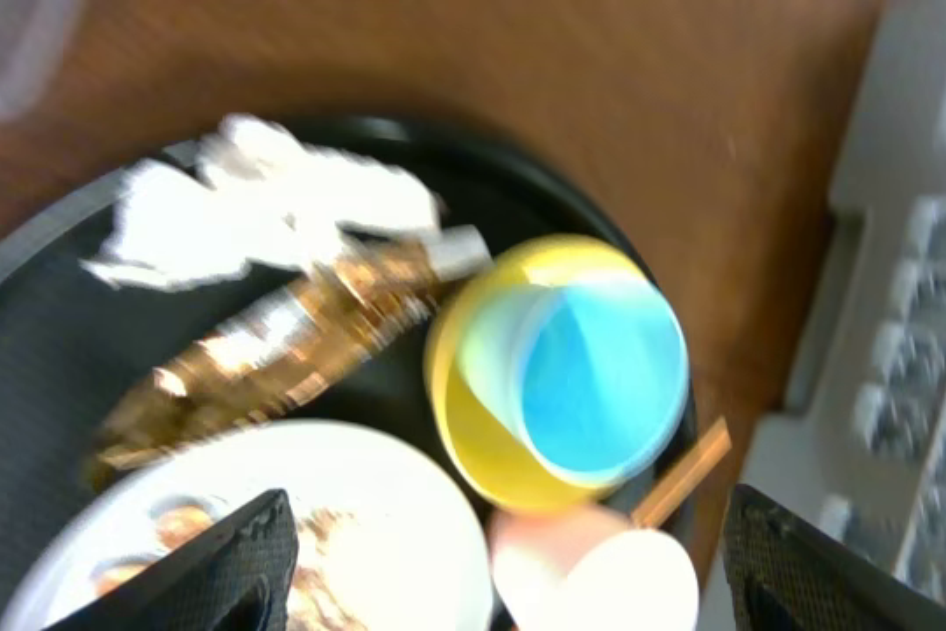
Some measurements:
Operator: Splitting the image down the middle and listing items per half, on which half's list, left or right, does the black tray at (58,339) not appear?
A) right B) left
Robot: A)
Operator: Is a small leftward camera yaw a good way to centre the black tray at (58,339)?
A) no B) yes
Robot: B)
